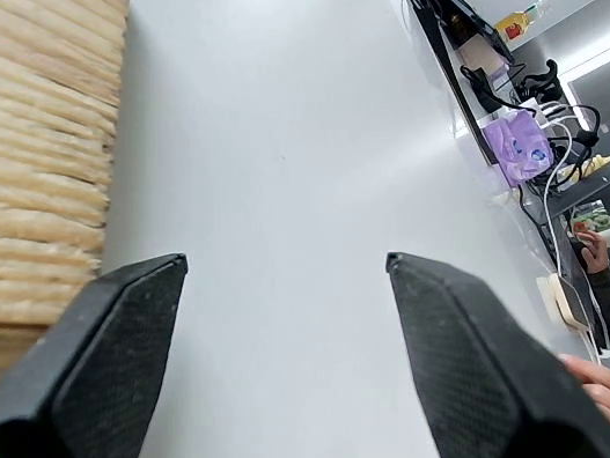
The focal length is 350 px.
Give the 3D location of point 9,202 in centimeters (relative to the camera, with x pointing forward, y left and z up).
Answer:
(7.5, 6.3, 0.6)

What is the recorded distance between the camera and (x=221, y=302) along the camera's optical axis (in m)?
0.121

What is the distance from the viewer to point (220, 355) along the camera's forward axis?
4.43 inches

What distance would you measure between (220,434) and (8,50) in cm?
11.6

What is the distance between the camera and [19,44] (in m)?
0.089

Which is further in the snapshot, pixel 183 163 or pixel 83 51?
pixel 183 163

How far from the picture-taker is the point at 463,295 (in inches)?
2.64

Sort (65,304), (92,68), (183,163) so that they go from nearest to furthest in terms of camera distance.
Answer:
(65,304) → (92,68) → (183,163)

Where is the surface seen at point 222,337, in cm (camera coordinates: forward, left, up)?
(11.6, 2.7, -3.6)

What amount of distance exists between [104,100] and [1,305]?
0.202 ft

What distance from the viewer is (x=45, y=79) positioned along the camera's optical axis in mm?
91

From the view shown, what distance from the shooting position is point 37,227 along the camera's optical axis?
0.252 feet

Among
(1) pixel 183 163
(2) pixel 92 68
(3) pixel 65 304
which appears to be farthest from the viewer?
(1) pixel 183 163

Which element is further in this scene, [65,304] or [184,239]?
[184,239]

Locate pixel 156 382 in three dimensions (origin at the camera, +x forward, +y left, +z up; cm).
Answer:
(8.2, 3.5, -3.6)

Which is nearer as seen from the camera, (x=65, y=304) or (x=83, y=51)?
(x=65, y=304)

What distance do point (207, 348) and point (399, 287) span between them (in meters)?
0.063

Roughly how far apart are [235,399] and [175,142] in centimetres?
9.4

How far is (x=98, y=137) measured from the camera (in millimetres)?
95

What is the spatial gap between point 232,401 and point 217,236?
0.057 metres

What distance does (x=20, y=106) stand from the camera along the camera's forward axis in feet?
0.275

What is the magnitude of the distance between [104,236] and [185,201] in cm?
4.2

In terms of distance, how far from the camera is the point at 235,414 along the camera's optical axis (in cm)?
10.8
